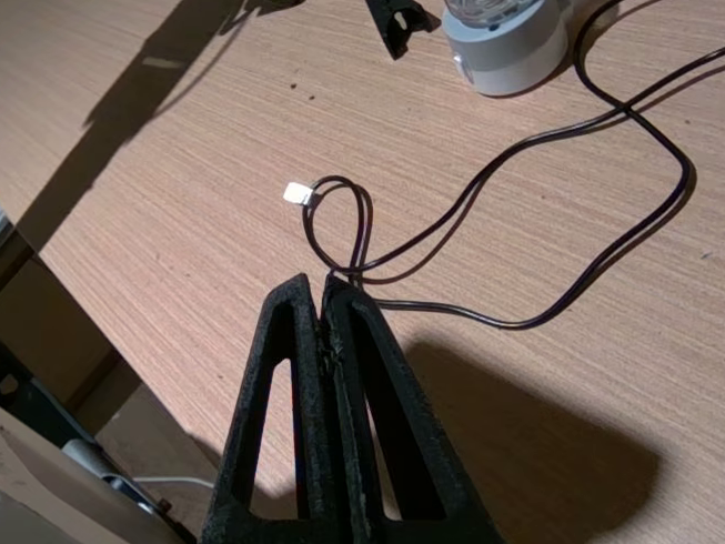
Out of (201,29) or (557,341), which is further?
(201,29)

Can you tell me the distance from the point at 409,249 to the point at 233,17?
336 millimetres

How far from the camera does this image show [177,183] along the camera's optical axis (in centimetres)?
52.7

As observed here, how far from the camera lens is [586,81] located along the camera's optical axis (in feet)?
1.292

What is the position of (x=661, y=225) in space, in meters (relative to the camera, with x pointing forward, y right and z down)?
(0.336, 0.127, -0.019)

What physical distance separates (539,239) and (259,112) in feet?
0.819

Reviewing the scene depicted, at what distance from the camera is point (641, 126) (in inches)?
14.52

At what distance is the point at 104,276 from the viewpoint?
507mm

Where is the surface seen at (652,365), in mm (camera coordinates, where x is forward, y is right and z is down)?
(303, 113, 38)

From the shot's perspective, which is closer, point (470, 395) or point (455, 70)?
point (470, 395)

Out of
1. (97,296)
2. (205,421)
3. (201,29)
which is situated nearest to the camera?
(205,421)

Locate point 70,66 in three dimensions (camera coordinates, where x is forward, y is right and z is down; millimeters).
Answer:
(742, -307, -217)

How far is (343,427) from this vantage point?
97mm

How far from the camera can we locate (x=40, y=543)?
0.748ft

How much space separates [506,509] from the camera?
0.295m

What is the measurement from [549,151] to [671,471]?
0.172m

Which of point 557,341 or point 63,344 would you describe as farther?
point 63,344

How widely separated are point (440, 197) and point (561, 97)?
0.260ft

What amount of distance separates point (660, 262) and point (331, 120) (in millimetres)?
233

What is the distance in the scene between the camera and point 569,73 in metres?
0.408

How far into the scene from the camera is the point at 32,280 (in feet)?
4.576

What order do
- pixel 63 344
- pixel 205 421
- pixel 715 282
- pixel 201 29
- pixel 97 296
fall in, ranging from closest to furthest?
pixel 715 282 → pixel 205 421 → pixel 97 296 → pixel 201 29 → pixel 63 344

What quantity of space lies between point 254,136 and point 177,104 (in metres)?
0.116
